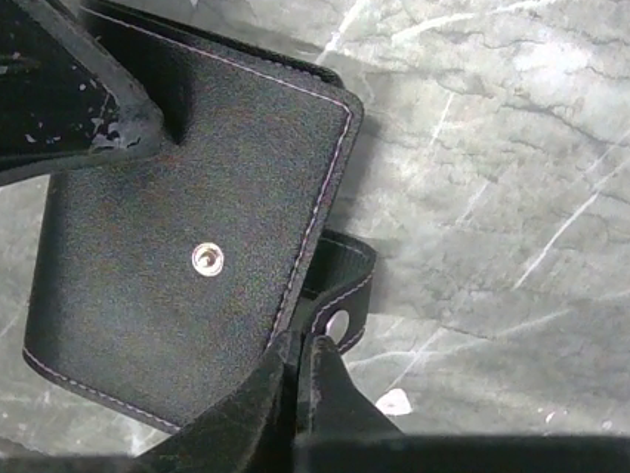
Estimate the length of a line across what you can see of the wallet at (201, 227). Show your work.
Real size ~ 9.1 cm
Opposite edges: (48, 199), (375, 260)
Size in the image = sqrt((375 - 48)**2 + (260 - 199)**2) = 333 px
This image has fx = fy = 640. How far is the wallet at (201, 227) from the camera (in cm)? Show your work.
Distance = focal length * real size / size in the image = 640 * 9.1 / 333 = 17.5 cm
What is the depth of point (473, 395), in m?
0.184
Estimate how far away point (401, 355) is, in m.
0.185
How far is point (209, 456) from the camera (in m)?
0.079
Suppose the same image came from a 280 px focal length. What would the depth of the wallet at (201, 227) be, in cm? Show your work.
Distance = focal length * real size / size in the image = 280 * 9.1 / 333 = 7.7 cm
